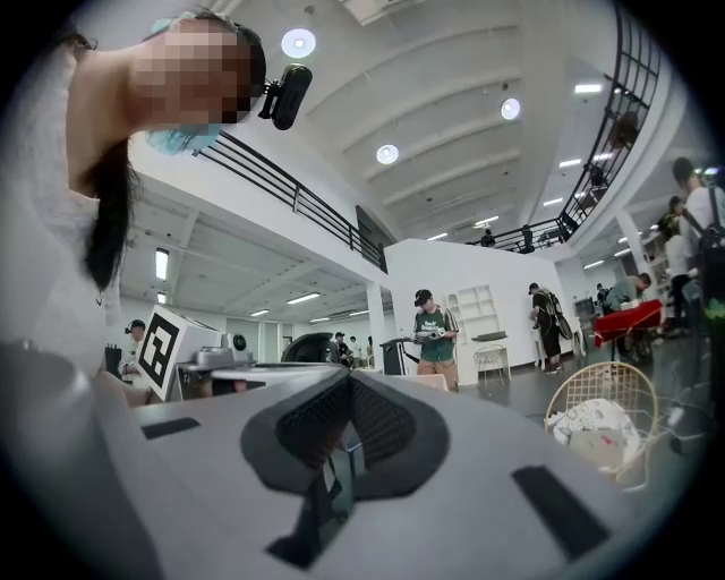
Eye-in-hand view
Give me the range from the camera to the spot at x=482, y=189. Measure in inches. Roughly 205.2 in.
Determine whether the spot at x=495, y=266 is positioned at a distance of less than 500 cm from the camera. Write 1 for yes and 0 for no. 1
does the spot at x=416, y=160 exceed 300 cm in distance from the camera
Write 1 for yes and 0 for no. 1
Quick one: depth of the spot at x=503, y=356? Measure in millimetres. Roughly 2528 mm.
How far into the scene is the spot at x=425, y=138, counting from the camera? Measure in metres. Roughly 3.957 m.
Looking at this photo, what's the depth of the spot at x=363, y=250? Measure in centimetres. Roughly 437.4 cm.
